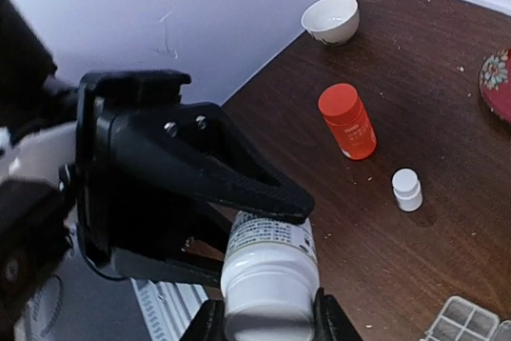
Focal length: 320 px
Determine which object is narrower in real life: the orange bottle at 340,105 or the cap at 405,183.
The cap

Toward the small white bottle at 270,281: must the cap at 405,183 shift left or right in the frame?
Left

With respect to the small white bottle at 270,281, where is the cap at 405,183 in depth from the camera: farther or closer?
Farther

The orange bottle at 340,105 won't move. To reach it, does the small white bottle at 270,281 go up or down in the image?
Up

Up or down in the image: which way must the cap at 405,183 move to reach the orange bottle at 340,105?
Up

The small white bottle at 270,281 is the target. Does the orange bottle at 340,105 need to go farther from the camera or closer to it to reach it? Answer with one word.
Closer

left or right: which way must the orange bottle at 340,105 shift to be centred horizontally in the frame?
Left

